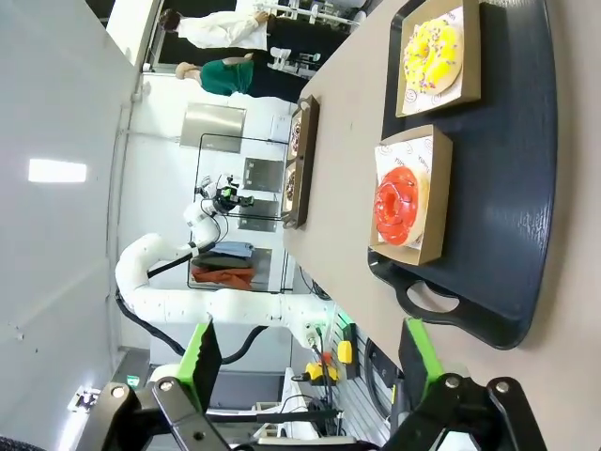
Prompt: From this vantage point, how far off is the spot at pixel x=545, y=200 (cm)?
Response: 22 cm

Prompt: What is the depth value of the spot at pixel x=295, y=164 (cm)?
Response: 98 cm

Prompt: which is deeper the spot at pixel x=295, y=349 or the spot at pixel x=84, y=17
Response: the spot at pixel x=295, y=349

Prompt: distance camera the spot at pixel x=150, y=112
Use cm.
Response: 400 cm

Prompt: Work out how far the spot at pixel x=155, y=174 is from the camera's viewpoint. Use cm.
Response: 405 cm

